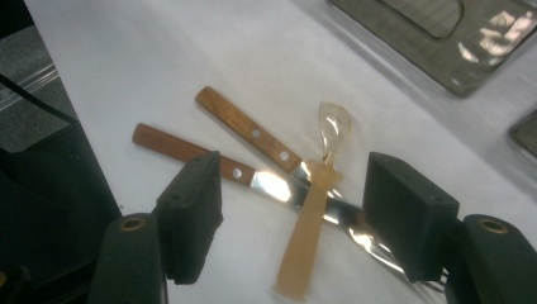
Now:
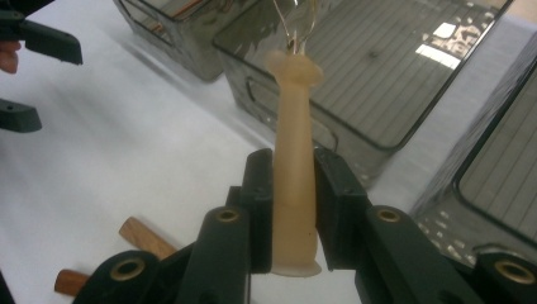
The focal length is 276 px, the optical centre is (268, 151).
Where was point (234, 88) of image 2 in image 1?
out of view
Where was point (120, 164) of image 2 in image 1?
[198, 41]
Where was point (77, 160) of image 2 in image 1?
[155, 33]
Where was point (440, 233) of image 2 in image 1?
out of view
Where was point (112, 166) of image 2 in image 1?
[189, 42]
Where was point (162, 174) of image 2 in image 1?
[241, 55]
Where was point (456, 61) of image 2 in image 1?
out of view
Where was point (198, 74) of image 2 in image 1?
out of view
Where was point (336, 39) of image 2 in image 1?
out of view
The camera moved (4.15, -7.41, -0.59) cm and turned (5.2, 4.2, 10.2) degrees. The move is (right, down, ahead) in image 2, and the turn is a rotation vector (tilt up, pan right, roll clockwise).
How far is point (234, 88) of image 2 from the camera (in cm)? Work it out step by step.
In image 1: out of view, so can't triangulate
Estimated depth ≈ 24.0 cm
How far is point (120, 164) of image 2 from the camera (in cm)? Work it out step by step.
In image 1: (198, 41)
Lens distortion: small
With the camera's turn undone = (198, 41) rotated by (-5.2, -4.2, -10.2) degrees = (162, 82)
Shift in y = 82 − 164 = -82 px
Pixels from centre = 82 − 151 = -69 px
Depth = (focal length × move down − pixels from centre × move ahead) / shift = (276 × (-7.41) − (-69) × (-0.59)) / (-82) = (-2045.16 − 40.71) / (-82) = -2085.87 / (-82) = 25.4 cm
